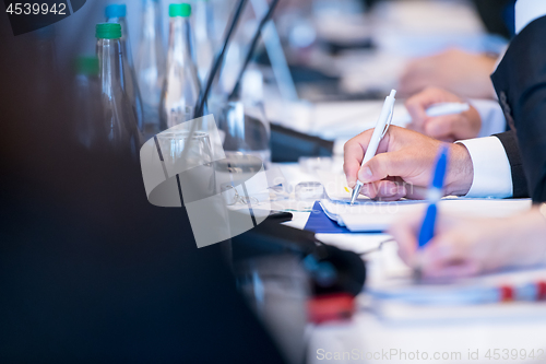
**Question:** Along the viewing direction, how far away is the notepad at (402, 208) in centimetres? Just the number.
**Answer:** 84

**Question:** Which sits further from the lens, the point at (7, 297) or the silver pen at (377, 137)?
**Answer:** silver pen at (377, 137)

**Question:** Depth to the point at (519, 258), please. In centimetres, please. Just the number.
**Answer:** 67

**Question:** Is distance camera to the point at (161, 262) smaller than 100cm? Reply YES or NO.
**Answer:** YES

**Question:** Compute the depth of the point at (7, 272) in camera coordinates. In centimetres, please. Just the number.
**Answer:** 73

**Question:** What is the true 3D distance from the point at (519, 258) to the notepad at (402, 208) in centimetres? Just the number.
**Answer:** 19

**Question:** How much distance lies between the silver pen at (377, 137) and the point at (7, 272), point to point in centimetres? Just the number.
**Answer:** 44

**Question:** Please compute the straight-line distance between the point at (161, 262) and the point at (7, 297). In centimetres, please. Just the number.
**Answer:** 16

